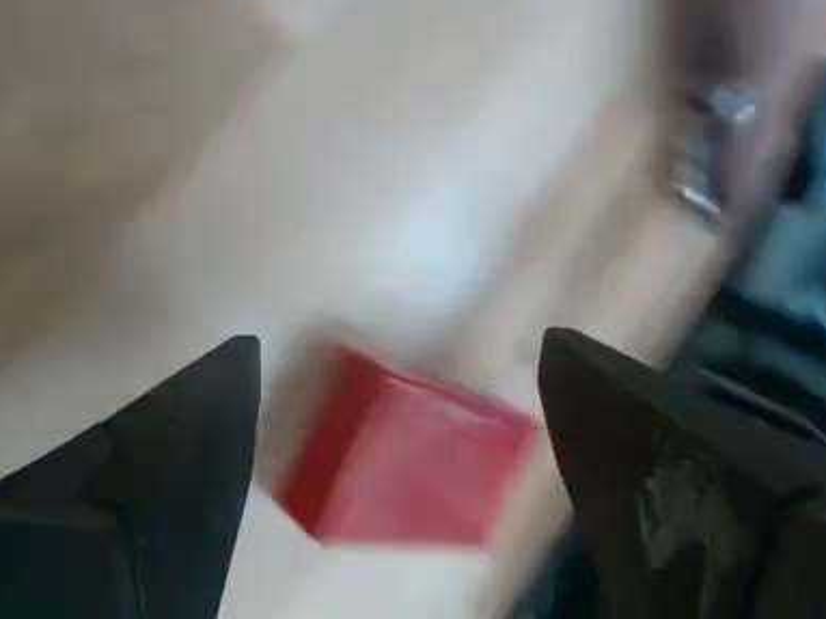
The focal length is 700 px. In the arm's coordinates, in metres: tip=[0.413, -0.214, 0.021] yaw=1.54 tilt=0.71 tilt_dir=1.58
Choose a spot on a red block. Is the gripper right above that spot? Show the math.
Red block: at (406, 469)
Where the gripper would land: (302, 304)
Offset right in the picture ≈ 0.014 m
Offset up in the picture ≈ -0.036 m
Picture right, in the arm's axes = (cos(yaw), sin(yaw)) = (cos(1.54), sin(1.54)) = (0.031, 1.000)
Picture up, in the arm's axes = (-sin(yaw), cos(yaw)) = (-1.000, 0.031)
Move = offset right × picture right + offset up × picture up = 0.014 × (0.031, 1.000) + (-0.036) × (-1.000, 0.031) = (0.036, 0.013) m
Target = tip + move = (0.413, -0.214) + (0.036, 0.013) = (0.449, -0.201) m
Distance to move = √(0.036² + 0.013²) = 0.038 m
Lined up (within 0.02 m)? 0.038 ≥ 0.02, so no
